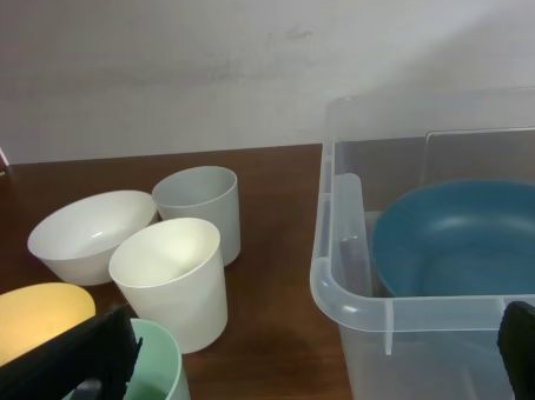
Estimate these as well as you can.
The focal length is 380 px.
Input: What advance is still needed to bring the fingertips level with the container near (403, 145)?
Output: approximately 0.280m
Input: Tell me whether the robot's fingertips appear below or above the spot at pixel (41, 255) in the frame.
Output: below
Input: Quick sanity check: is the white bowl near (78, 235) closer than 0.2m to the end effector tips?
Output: nope
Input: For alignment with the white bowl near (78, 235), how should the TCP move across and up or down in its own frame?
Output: left by 0.261m and down by 0.151m
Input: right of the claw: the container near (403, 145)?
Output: yep
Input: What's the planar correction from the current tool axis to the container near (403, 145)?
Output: right by 0.078m and down by 0.052m
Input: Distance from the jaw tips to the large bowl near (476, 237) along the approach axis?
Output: approximately 0.224m
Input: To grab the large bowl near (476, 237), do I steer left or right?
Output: right
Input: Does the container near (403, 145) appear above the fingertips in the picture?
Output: yep
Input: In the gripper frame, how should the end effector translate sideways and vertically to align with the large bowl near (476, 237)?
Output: right by 0.141m and down by 0.121m
